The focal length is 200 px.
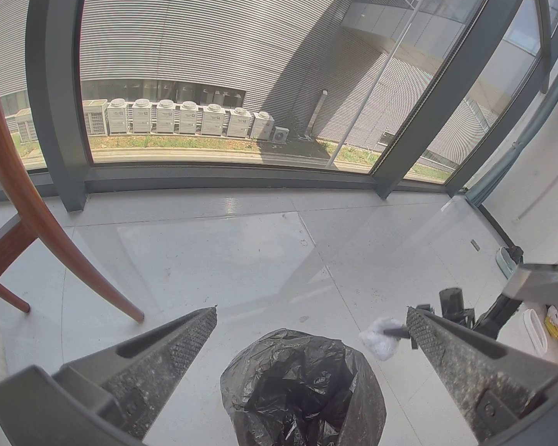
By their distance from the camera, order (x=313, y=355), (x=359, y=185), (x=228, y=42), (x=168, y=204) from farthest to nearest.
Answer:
(x=359, y=185)
(x=168, y=204)
(x=228, y=42)
(x=313, y=355)

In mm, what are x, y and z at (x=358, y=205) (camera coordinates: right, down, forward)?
(408, -91, 989)

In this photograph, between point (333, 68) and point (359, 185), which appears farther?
point (359, 185)

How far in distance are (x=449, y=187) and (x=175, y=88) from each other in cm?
254.2

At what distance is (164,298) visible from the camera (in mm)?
483

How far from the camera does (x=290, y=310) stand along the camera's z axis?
561 mm

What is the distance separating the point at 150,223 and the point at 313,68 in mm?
773

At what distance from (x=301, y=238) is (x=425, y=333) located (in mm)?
662

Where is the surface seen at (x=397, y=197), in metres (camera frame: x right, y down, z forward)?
(0.787, -0.165, 1.201)

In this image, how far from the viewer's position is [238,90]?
60.3cm

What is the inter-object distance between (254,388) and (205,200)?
0.609 meters

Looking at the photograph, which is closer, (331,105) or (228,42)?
(228,42)

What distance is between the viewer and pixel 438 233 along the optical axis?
43.70 inches

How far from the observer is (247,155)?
817 mm

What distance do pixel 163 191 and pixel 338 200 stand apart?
758mm

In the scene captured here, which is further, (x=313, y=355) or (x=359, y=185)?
(x=359, y=185)

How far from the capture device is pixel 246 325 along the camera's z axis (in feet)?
1.654

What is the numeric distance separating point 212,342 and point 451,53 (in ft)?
5.096

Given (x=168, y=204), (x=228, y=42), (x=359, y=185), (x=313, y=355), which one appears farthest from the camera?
(x=359, y=185)

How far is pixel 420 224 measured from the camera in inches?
43.26

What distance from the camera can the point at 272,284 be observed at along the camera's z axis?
0.588 m

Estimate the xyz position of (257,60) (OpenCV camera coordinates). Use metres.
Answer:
(-0.083, -0.523, 0.541)

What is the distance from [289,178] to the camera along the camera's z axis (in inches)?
33.94
